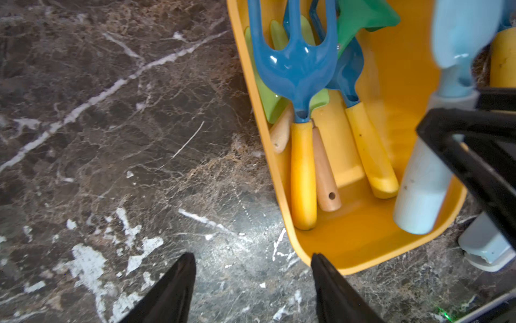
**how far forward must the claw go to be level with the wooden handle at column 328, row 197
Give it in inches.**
About 3.1 in, forward only.

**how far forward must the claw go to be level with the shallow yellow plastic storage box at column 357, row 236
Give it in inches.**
About 2.2 in, forward only.

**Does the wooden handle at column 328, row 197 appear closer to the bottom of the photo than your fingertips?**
No.

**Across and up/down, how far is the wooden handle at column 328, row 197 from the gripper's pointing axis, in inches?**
You'd move 2.9 in right and 0.9 in down.

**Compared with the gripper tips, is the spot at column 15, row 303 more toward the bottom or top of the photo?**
The spot at column 15, row 303 is closer to the bottom edge than the gripper tips.

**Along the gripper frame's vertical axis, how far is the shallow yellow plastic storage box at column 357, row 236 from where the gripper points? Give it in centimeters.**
You'd move 4.5 cm down.

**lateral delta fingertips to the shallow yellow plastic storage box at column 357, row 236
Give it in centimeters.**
Something like 9.7 cm right.

